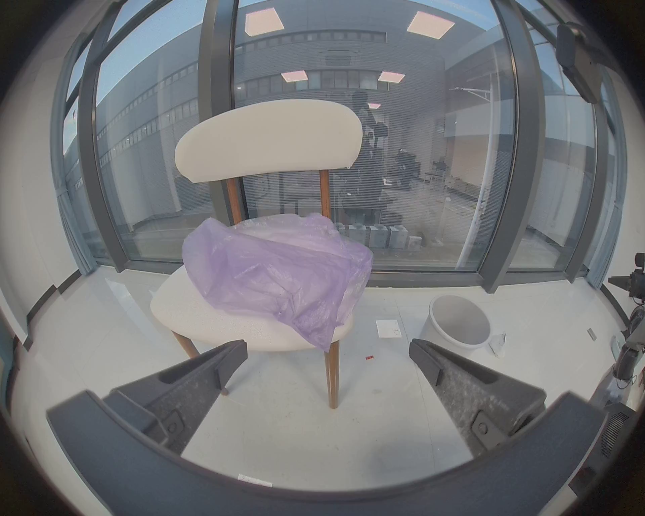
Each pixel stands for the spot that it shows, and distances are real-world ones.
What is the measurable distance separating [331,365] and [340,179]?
25.69 inches

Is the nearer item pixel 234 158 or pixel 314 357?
pixel 234 158

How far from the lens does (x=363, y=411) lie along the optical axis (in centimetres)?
41.9

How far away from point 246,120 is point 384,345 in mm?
821

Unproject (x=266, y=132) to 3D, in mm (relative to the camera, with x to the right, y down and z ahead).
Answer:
(-127, -289, 334)

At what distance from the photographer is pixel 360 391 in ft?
1.553

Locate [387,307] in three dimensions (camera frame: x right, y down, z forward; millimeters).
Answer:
(299, 226, 760)

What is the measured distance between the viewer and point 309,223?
37.9 cm

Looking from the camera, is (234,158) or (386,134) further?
(386,134)

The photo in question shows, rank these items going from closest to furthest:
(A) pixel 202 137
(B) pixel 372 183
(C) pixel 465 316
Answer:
(A) pixel 202 137
(C) pixel 465 316
(B) pixel 372 183

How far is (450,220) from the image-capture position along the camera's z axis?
72.3cm

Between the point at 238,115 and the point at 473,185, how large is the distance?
990mm

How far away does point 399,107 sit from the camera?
1.734 feet

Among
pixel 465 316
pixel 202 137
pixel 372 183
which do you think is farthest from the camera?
pixel 372 183

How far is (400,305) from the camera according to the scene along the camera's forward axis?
2.522 ft

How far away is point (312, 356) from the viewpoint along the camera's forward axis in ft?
1.866

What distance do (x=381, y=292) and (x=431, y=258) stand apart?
0.329m

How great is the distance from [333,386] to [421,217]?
76.1 cm

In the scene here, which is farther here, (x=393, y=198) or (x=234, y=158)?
(x=393, y=198)

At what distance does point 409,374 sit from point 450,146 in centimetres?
94.1

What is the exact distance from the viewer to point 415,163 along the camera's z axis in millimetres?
635

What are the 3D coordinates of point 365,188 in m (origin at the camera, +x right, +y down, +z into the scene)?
(0.180, -0.293, 0.687)

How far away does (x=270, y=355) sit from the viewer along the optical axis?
561mm
